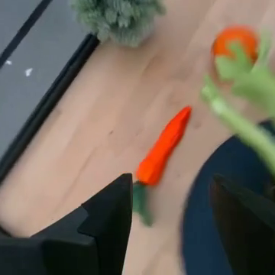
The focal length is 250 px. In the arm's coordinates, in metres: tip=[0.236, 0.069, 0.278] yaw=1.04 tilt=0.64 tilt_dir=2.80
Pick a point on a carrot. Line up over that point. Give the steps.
Carrot: pixel (163, 145)
Where the gripper would land: (185, 202)
Offset right in the picture ≈ -0.033 m
Offset up in the picture ≈ 0.087 m
Picture right, in the arm's axes = (cos(yaw), sin(yaw)) = (cos(1.04), sin(1.04)) = (0.506, 0.862)
Picture up, in the arm's axes = (-sin(yaw), cos(yaw)) = (-0.862, 0.506)
Move = offset right × picture right + offset up × picture up = -0.033 × (0.506, 0.862) + 0.087 × (-0.862, 0.506) = (-0.092, 0.016) m
Target = tip + move = (0.236, 0.069) + (-0.092, 0.016) = (0.144, 0.085) m
Length of the move = √((-0.092)² + 0.016²) = 0.093 m
Lined up to begin with (within 0.02 m)? 0.093 ≥ 0.02, so no
